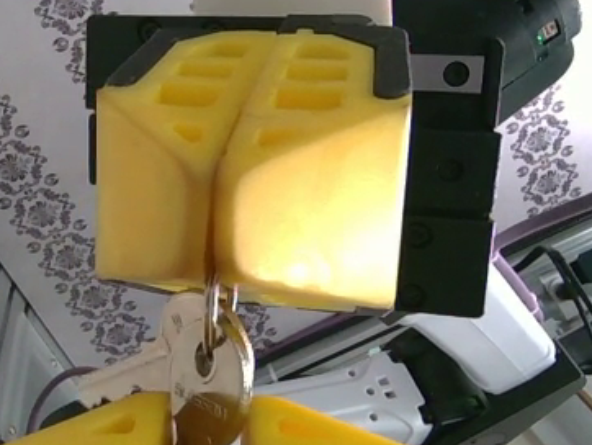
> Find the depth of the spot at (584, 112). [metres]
0.755
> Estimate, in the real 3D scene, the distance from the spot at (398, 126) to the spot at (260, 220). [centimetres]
2.7
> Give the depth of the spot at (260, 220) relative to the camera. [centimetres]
8.4
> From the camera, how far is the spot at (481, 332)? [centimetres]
40.3
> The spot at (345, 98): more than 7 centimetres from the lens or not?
Yes.
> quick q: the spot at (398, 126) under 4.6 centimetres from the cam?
No.
